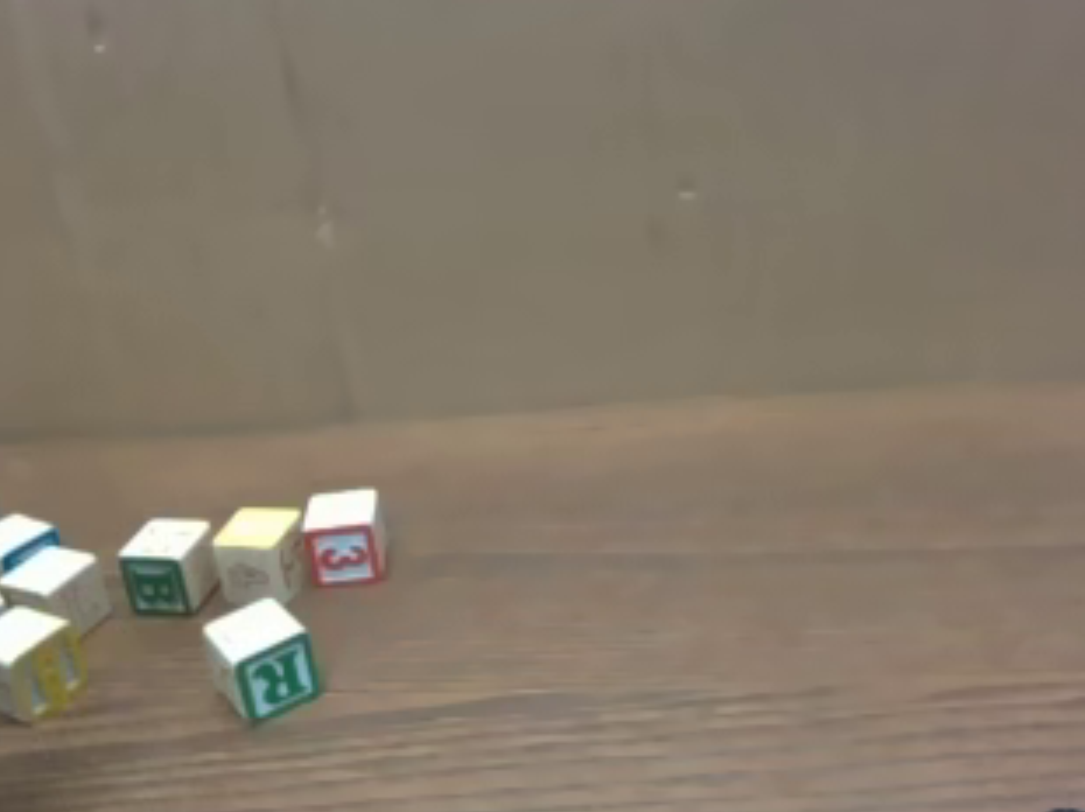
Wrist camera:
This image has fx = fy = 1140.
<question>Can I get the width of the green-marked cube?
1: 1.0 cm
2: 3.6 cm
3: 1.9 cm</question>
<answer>2</answer>
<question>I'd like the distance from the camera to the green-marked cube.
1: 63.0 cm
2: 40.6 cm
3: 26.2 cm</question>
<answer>2</answer>
